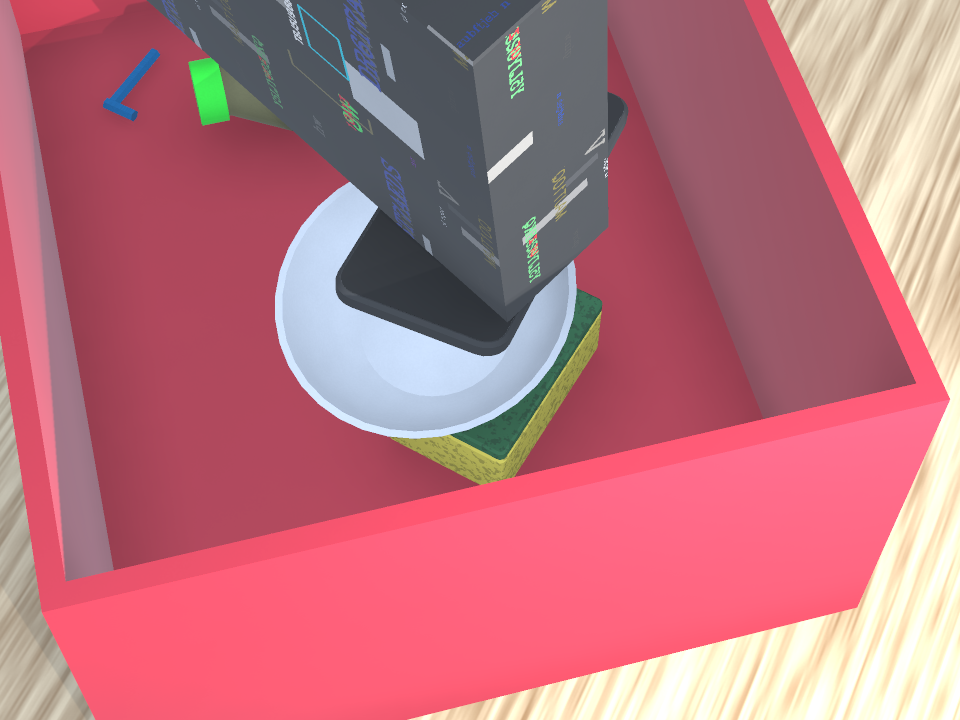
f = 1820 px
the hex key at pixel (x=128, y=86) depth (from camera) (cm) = 87.9
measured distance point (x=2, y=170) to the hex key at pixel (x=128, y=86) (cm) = 23.0
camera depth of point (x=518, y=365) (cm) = 73.9
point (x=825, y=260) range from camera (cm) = 66.7
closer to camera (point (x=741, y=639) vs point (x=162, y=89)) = point (x=741, y=639)
